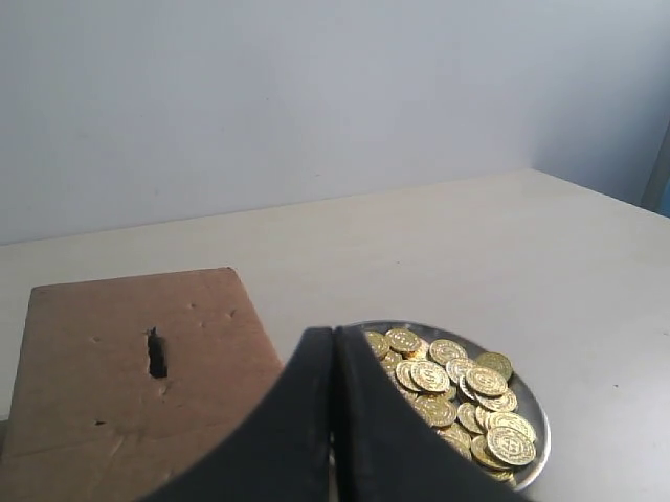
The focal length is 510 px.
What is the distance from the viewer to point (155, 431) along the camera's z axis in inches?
9.54

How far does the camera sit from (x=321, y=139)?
0.777m

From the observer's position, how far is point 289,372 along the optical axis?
0.304 feet

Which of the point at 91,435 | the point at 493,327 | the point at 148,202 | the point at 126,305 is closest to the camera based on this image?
the point at 91,435

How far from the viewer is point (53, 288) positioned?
343 mm

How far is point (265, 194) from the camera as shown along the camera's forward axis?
76.9cm

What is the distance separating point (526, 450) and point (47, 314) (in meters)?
0.338

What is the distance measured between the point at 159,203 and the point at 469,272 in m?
0.414

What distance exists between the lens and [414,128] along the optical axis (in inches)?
33.99

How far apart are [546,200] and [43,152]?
2.589 feet

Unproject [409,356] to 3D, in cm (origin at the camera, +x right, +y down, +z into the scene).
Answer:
(7.0, 11.8, 47.2)

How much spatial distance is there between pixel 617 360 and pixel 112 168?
59.8cm

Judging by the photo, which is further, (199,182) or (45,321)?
(199,182)

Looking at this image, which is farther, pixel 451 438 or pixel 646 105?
pixel 646 105

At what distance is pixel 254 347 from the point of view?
30.5cm

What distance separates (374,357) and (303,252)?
560 millimetres

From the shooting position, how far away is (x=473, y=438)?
0.392 meters

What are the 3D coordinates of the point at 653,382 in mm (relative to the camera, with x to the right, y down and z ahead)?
(298, 144, 483)

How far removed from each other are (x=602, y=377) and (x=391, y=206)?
420 millimetres

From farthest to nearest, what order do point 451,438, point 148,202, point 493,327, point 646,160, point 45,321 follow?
point 646,160, point 148,202, point 493,327, point 451,438, point 45,321

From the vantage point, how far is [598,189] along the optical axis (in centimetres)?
126.9

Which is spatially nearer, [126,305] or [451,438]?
[126,305]

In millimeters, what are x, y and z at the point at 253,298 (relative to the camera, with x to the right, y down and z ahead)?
(-85, 76, 551)
